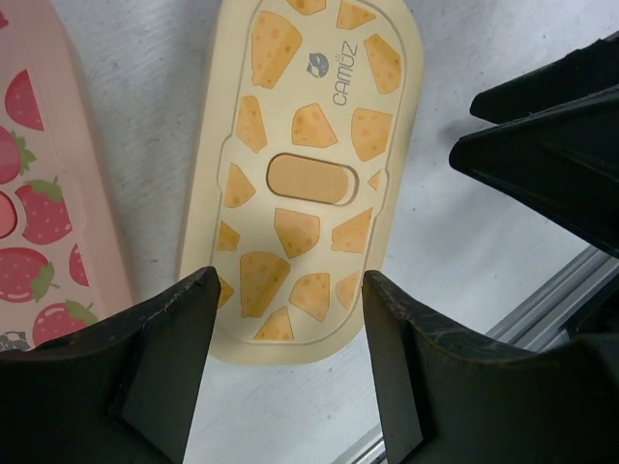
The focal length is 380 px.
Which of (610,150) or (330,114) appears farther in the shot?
(330,114)

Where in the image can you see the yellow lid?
(307, 184)

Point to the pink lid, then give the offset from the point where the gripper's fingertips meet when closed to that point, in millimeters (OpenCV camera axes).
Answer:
(33,165), offset (-93, -42, -13)

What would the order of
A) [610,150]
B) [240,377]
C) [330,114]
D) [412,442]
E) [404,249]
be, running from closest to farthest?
[412,442] → [610,150] → [330,114] → [240,377] → [404,249]

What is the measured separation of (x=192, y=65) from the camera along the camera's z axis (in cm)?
19.4

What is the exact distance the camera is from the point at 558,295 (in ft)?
1.114

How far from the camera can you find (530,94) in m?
0.213

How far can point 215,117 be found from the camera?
15.6 centimetres

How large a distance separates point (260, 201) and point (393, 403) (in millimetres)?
102

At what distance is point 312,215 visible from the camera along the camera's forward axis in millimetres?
181

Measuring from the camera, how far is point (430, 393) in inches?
2.76

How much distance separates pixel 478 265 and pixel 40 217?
28.4 cm

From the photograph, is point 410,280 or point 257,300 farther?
point 410,280

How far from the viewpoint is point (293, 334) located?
190mm

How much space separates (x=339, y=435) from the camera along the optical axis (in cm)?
28.0

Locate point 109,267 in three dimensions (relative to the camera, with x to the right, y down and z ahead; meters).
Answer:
(-0.079, 0.013, 0.154)

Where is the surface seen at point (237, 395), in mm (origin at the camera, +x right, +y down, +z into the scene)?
(-42, 102, 242)

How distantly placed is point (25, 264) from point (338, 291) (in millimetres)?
135

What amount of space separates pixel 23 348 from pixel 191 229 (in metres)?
0.080
